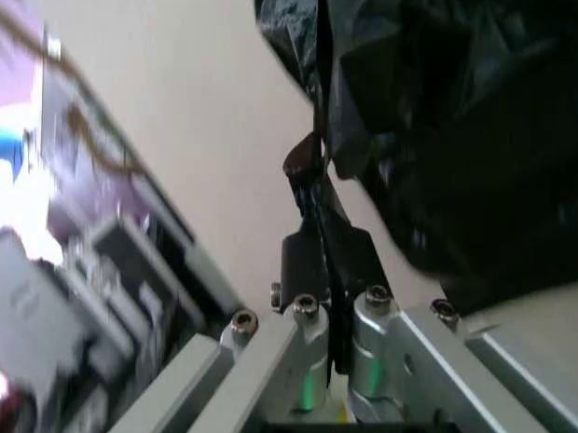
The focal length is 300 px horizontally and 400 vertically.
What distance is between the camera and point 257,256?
0.607 metres

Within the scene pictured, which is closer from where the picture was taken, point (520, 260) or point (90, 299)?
point (520, 260)

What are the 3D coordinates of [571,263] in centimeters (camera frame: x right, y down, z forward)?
(27.6, 3.4, 29.3)

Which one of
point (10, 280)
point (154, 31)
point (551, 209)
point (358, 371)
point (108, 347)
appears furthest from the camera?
point (10, 280)

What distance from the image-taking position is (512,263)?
1.053ft

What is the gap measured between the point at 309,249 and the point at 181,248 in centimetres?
135.6

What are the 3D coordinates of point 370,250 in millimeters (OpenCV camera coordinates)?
(30, 9, 113)

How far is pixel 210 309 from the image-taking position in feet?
3.720

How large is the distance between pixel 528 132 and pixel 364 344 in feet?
0.893

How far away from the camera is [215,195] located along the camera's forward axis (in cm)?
59.2

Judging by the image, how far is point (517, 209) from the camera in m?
0.297

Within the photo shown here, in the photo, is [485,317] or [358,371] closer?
[358,371]

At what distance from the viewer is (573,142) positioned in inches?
10.00

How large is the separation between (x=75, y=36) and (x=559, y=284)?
82.5 cm

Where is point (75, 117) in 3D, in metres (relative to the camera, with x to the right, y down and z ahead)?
(-0.727, -0.252, 1.015)

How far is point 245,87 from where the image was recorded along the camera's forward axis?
0.448m

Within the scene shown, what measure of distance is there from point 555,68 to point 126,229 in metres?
1.113

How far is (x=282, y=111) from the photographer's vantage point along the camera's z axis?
43.4 centimetres

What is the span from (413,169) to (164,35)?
0.408m

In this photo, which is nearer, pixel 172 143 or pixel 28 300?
pixel 172 143

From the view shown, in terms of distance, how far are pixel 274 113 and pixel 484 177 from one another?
27.1cm

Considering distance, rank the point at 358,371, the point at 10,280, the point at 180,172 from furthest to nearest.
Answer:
the point at 10,280
the point at 180,172
the point at 358,371

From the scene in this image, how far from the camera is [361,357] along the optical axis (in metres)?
0.090
